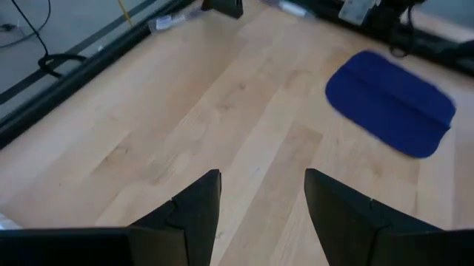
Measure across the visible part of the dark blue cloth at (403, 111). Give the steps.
Real size ≈ 19.3 cm
Edges: (337, 71), (443, 135)
Apparent size = √((443 - 337)² + (135 - 71)²) = 124 px
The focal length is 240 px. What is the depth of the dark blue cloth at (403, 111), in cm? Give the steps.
Distance from the camera = focal length × real size / apparent size = 240 × 19.3 / 124 = 37.4 cm
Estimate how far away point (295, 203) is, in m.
0.295
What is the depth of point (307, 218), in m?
0.287
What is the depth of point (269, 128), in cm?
35.0
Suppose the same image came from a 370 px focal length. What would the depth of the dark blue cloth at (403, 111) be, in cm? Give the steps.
Distance from the camera = focal length × real size / apparent size = 370 × 19.3 / 124 = 57.6 cm
